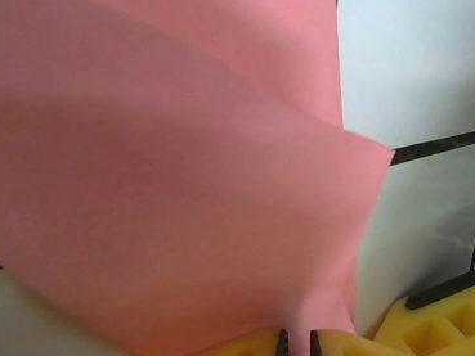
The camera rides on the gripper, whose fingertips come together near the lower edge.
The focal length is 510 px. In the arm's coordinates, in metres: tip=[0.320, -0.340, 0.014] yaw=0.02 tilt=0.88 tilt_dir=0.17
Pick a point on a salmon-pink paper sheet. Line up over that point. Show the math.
Salmon-pink paper sheet: pixel (111, 70)
Going straight down, the gripper lands at: (282, 342)
Gap right in the picture ≈ -0.028 m
Gap up in the picture ≈ 0.055 m
Picture right, in the arm's axes = (cos(yaw), sin(yaw)) = (cos(0.02), sin(0.02)) = (1.000, 0.020)
Picture up, in the arm's axes = (-sin(yaw), cos(yaw)) = (-0.020, 1.000)
Move = gap right · picture right + gap up · picture up = -0.028 · (1.000, 0.020) + 0.055 · (-0.020, 1.000) = (-0.029, 0.054) m
Target = tip + move = (0.320, -0.340) + (-0.029, 0.054) = (0.291, -0.286) m
Length of the move = √((-0.029)² + 0.054²) = 0.061 m
Lined up before moving (within 0.02 m)? 0.061 ≥ 0.02, so no
